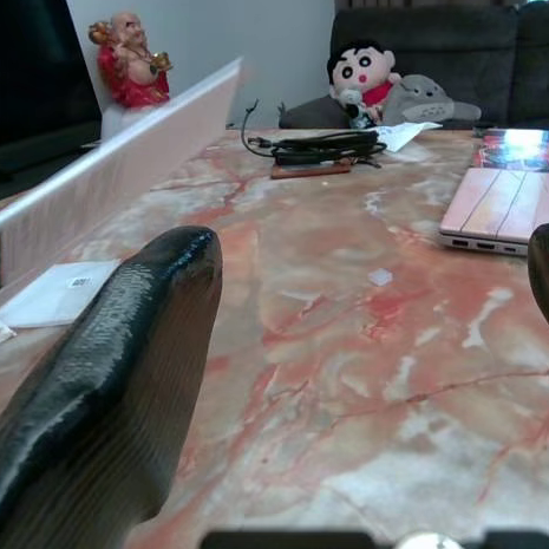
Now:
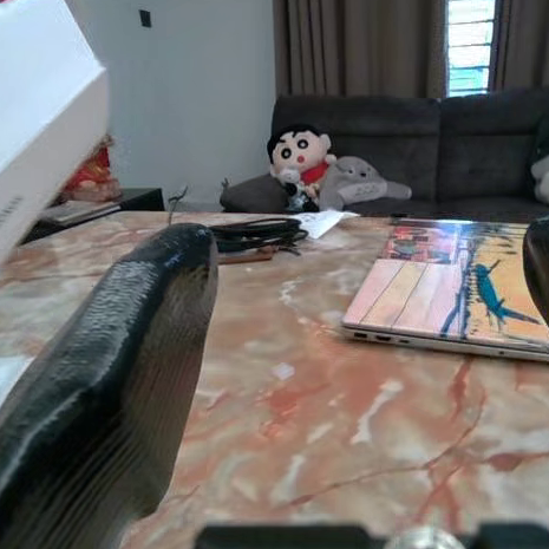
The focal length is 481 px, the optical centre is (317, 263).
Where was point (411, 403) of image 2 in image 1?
[524, 310]
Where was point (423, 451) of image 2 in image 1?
[543, 357]
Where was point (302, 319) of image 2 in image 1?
[392, 228]
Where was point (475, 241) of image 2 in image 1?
out of view
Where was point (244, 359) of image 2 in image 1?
[337, 265]
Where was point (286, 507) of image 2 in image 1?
[401, 404]
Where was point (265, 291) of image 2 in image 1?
[347, 201]
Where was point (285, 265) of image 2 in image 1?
[365, 177]
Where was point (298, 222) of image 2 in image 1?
[375, 134]
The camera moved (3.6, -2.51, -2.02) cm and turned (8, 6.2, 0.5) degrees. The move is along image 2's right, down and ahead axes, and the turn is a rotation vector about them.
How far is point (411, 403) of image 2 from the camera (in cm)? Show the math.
In image 1: (524, 310)
Lens distortion: small
Without the rotation = (524, 310) rotated by (-8, -6.2, -0.5) degrees = (469, 374)
Disparity in x = 469 - 411 = 58 px
Pixels from centre = 469 - 317 = 152 px
Depth = (focal length * move right - pixels from centre * move ahead) / disparity = (481 * 3.6 - 152 * (-2.02)) / 58 = (1731.6 - (-307.04)) / 58 = 2038.64 / 58 = 35.1 cm
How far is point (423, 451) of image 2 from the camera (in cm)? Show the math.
In image 1: (543, 357)
Lens distortion: small
Without the rotation = (543, 357) rotated by (-8, -6.2, -0.5) degrees = (490, 422)
Disparity in x = 490 - 423 = 67 px
Pixels from centre = 490 - 317 = 173 px
Depth = (focal length * move right - pixels from centre * move ahead) / disparity = (481 * 3.6 - 173 * (-2.02)) / 67 = (1731.6 - (-349.46)) / 67 = 2081.06 / 67 = 31.1 cm
